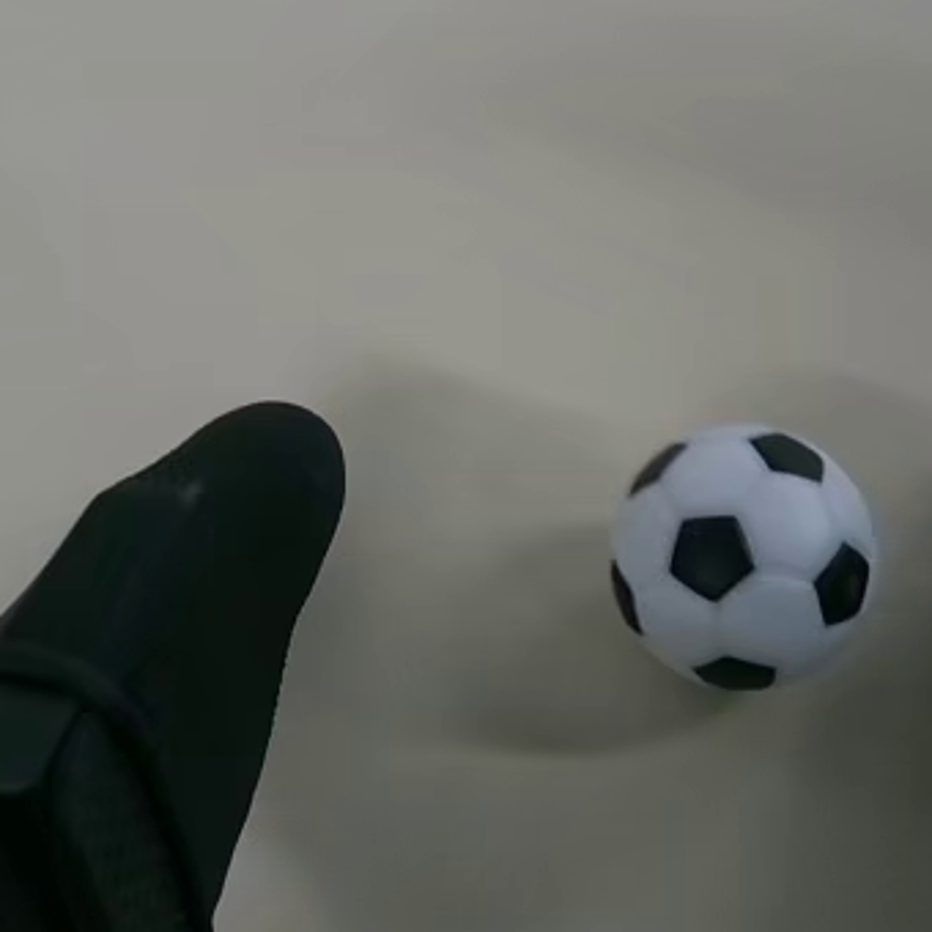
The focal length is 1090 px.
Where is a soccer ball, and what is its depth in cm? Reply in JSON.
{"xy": [746, 535], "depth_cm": 8.2}
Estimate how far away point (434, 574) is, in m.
0.102
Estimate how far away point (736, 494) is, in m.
0.083
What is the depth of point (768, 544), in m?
0.082
